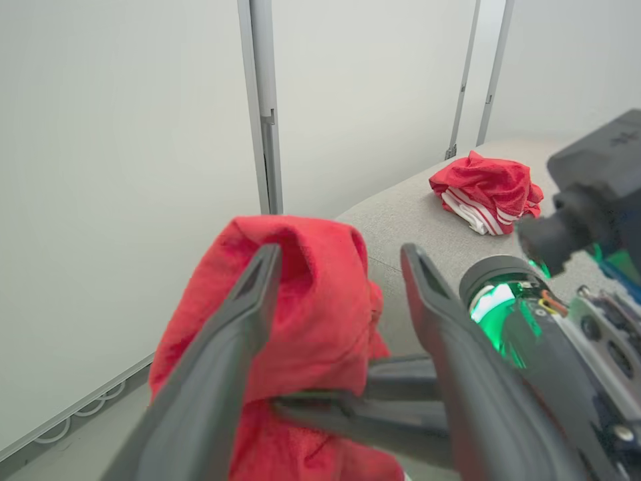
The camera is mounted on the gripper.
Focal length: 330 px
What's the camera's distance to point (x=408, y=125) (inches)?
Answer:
I'd say 46 in.
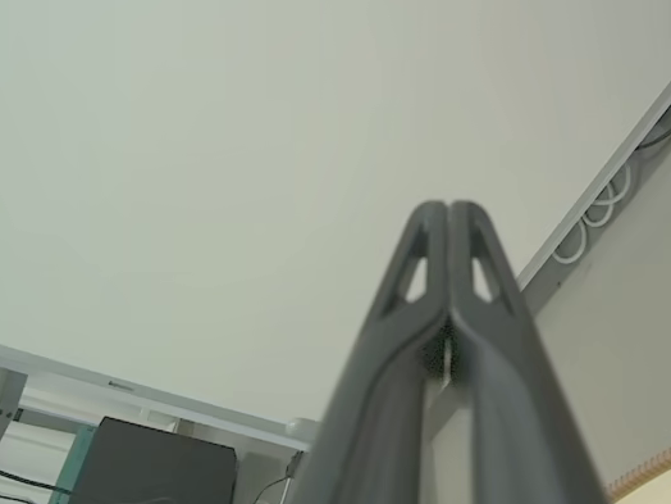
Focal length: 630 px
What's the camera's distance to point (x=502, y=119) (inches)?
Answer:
I'd say 28 in.
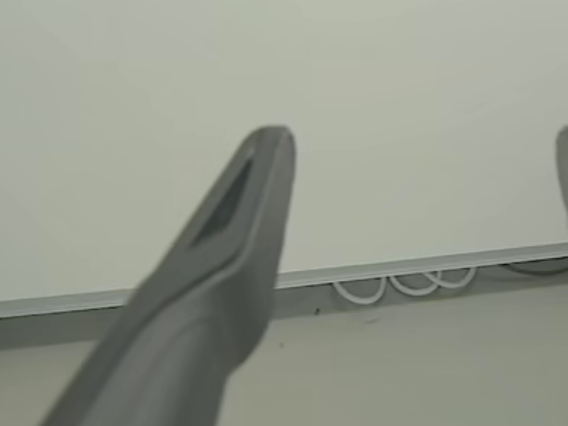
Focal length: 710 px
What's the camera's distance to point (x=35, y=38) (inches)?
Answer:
I'd say 26 in.
